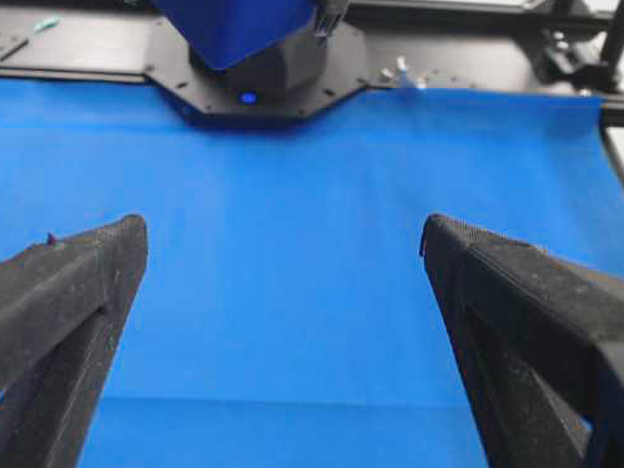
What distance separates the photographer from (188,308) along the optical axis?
50.8cm

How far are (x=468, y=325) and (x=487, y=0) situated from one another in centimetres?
75.6

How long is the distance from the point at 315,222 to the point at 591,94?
319 mm

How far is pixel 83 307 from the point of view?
0.426ft

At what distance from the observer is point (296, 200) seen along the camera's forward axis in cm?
59.1

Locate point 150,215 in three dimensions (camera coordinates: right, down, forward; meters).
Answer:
(-0.115, -0.013, 0.565)

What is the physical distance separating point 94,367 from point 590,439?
0.082m

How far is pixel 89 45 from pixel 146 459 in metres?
0.425

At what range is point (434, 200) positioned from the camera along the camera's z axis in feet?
1.986

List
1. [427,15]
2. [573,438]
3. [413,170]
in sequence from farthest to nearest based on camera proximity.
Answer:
1. [427,15]
2. [413,170]
3. [573,438]

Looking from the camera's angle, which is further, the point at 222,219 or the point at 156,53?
the point at 156,53

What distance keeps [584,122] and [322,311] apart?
12.16 inches

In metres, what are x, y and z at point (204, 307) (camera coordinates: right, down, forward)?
(-0.069, 0.047, 0.510)

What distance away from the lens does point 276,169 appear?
0.614 meters

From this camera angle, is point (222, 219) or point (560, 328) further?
point (222, 219)

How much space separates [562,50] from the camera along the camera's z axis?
2.535ft

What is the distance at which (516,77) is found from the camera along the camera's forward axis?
742mm

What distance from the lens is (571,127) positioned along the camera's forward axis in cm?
67.8

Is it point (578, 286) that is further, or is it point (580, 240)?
point (580, 240)

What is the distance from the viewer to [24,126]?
24.43 inches

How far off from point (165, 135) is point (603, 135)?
1.203ft

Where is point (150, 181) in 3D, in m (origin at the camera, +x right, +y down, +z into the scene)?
(-0.120, -0.039, 0.589)

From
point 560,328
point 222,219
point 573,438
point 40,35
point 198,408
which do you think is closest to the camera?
point 560,328
